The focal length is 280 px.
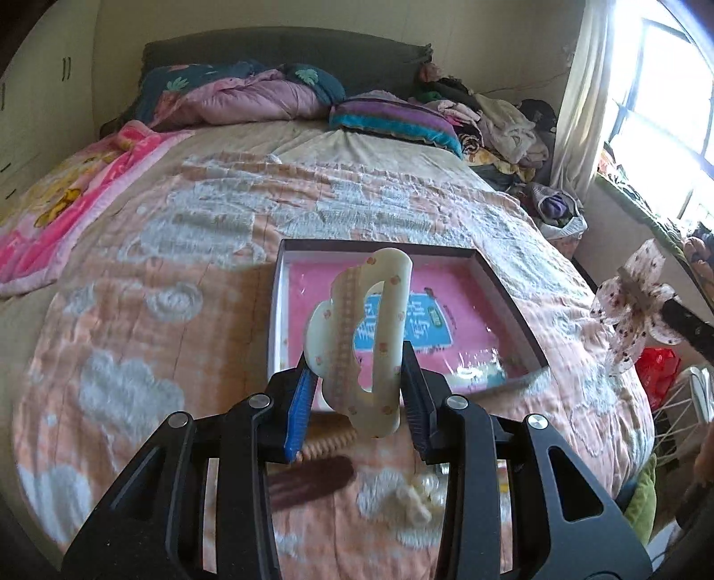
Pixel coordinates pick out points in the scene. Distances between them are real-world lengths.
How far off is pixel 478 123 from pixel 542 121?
63.6cm

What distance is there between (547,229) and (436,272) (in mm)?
1279

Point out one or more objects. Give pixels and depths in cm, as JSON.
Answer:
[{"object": "peach bedspread", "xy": [147, 312], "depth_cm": 25.7}, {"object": "shallow open box", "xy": [476, 312], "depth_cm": 35.4}, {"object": "brown comb", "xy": [313, 484], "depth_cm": 17.6}, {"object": "blue printed label", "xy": [422, 319], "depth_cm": 32.6}]

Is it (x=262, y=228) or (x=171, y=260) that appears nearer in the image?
(x=171, y=260)

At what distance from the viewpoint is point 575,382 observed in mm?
284

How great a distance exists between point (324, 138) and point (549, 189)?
1.373 m

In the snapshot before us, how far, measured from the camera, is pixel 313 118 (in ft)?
3.603

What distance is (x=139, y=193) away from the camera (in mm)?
457

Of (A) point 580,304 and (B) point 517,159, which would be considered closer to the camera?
(A) point 580,304

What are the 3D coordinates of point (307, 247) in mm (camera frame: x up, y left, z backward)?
(48, 64, -360)

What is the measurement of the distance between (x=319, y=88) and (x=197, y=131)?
566 millimetres

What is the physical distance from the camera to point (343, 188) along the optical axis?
0.568 metres

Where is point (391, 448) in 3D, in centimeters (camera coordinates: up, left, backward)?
(-14.5, -3.1, -21.1)

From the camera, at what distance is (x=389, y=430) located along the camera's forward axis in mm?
99

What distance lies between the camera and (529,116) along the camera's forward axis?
1437mm

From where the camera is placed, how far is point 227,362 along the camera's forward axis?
0.244m

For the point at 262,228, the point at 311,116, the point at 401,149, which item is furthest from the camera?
the point at 311,116

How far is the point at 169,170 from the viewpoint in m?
0.552
